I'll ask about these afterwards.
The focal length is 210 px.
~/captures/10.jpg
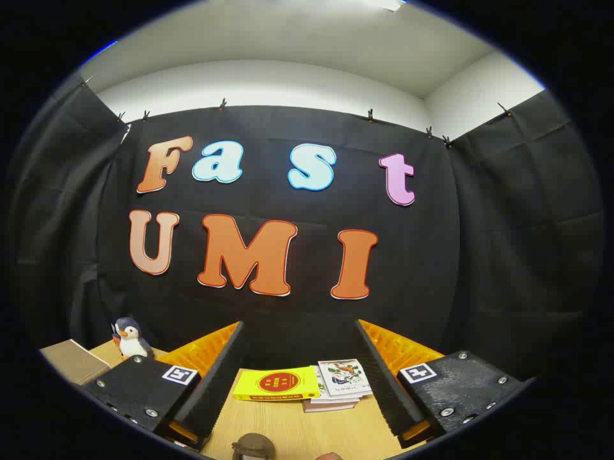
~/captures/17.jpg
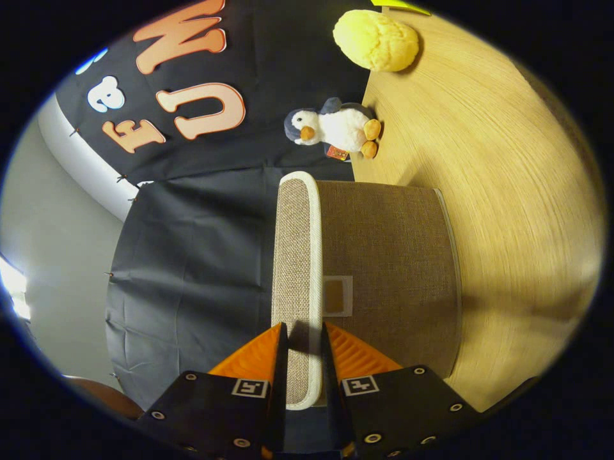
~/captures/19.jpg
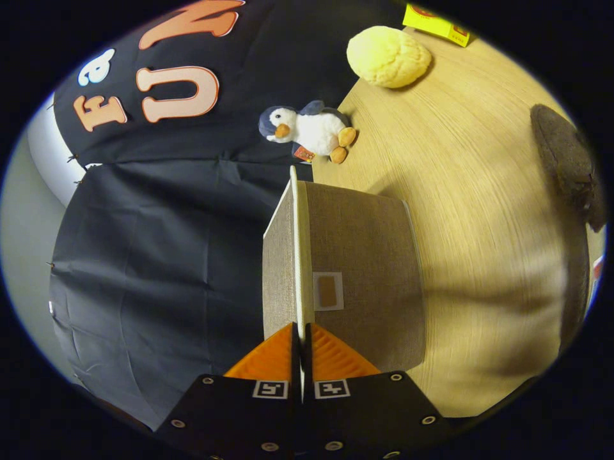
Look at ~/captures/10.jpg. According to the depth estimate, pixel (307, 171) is 90.4 centimeters from the camera.
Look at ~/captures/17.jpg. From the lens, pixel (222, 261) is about 88.7 centimeters away.
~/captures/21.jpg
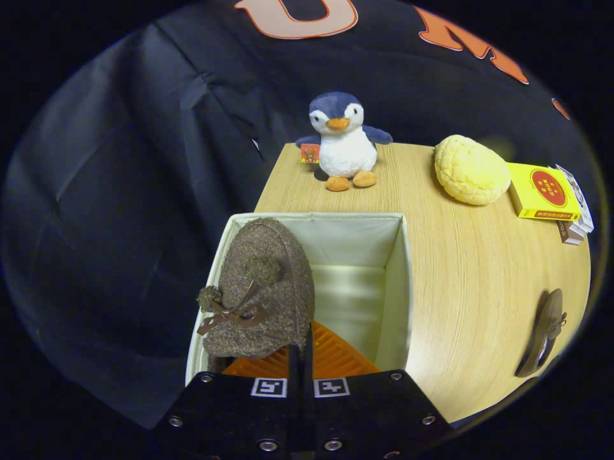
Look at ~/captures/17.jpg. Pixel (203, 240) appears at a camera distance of 93.6 centimeters.
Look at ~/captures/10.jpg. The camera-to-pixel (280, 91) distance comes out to 112.4 centimeters.
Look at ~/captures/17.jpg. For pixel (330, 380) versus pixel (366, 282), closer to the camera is pixel (330, 380).
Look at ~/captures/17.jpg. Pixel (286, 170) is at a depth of 99.7 centimeters.
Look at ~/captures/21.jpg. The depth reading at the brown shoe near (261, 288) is 12.4 centimeters.
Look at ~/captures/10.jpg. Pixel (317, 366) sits 62.5 centimeters from the camera.
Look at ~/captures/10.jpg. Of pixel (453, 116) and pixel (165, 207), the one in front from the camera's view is pixel (165, 207).
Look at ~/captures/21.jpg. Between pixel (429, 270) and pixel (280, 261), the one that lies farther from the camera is pixel (429, 270).
